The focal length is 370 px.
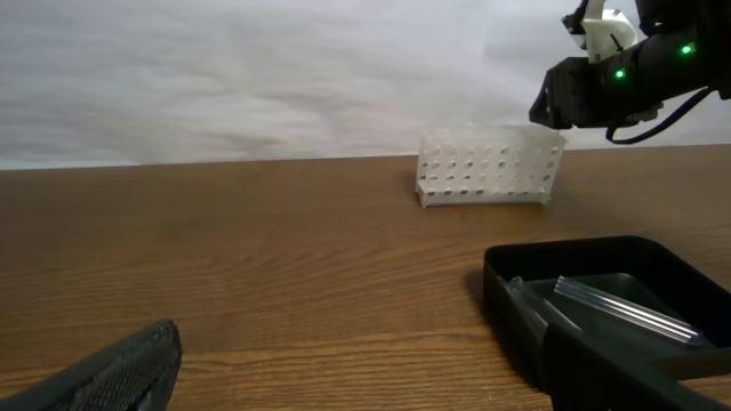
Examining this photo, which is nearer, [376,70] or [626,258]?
[626,258]

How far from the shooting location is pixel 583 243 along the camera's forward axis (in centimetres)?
35.9

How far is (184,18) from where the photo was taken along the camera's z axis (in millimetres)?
506

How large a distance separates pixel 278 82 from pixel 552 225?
436mm

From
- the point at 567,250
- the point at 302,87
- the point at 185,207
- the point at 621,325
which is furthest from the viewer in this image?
the point at 302,87

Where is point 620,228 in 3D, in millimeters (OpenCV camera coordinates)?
(332, 28, 462)

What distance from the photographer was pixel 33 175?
56.9 cm

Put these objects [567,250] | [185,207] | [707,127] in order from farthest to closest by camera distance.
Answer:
1. [707,127]
2. [185,207]
3. [567,250]

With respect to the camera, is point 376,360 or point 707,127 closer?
point 376,360

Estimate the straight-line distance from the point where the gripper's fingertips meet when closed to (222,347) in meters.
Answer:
0.247

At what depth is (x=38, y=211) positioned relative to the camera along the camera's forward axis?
0.480 metres

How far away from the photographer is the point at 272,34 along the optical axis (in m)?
0.530

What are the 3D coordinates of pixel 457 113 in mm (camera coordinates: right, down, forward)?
(169, -157, 624)

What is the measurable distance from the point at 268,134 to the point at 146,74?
19.2cm

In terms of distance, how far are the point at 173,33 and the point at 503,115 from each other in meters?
0.531

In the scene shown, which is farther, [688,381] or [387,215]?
[387,215]

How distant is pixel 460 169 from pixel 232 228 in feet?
0.973

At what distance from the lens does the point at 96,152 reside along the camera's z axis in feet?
1.925

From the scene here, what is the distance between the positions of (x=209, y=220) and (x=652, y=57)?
1.585 feet

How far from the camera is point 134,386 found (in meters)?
0.082

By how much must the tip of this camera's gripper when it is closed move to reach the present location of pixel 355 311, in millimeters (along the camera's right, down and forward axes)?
(-2, 60, 242)

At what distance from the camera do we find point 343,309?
1.115 feet

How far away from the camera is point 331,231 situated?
0.449 meters

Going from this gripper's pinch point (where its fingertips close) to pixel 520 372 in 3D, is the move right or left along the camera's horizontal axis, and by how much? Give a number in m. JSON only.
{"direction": "right", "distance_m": 0.126}

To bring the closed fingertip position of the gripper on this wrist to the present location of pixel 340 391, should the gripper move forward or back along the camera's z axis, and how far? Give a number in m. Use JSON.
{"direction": "forward", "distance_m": 0.174}

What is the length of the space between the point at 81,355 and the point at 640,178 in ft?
2.479

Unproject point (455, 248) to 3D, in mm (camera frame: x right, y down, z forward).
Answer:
(111, 47, 422)
